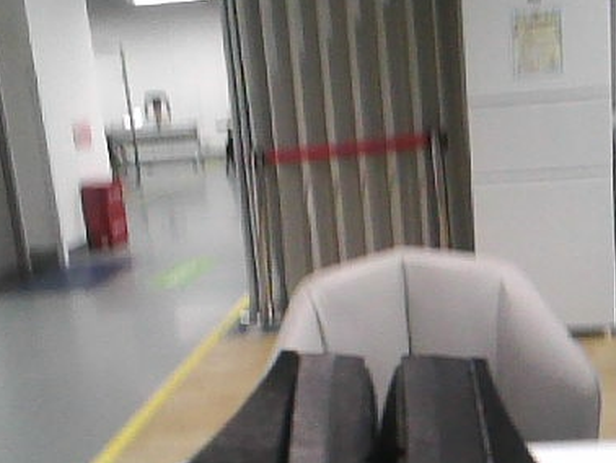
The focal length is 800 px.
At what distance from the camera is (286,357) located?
0.11 metres

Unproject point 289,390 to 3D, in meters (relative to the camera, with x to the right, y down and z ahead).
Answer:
(-0.002, 0.020, 0.103)

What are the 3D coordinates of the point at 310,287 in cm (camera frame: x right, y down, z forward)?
(0.4, 8.8, 125.7)

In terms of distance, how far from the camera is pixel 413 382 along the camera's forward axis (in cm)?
10.5

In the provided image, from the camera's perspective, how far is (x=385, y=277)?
125.9 centimetres

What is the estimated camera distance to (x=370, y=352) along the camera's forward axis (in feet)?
4.02

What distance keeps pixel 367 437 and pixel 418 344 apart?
1.17 m

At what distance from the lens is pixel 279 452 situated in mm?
90

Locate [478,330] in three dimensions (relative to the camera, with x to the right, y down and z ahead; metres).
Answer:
(0.261, 0.151, 1.206)

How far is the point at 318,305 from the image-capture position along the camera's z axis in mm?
1228

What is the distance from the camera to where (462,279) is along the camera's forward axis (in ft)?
4.04

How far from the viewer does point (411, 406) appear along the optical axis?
99 mm

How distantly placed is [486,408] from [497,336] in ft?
3.72

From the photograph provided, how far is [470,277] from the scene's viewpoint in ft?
4.03
